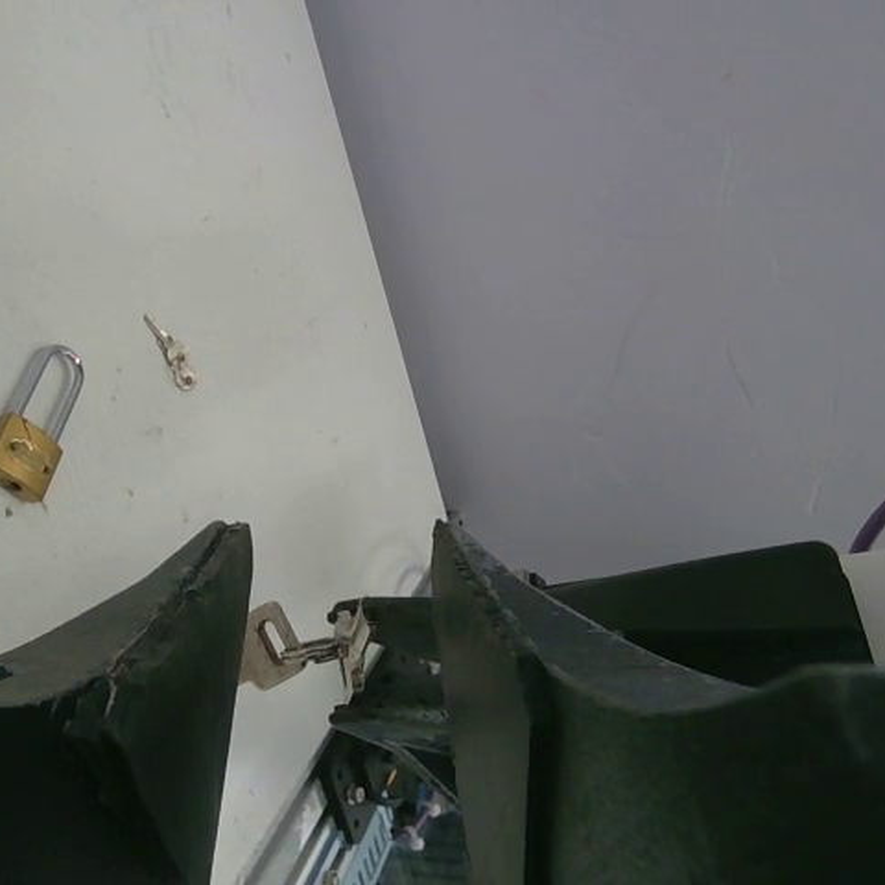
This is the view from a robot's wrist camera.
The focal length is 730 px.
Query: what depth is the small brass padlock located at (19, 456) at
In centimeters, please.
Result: 29.1 centimeters.
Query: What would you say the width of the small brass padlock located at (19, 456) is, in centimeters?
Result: Close to 2.6 centimeters.
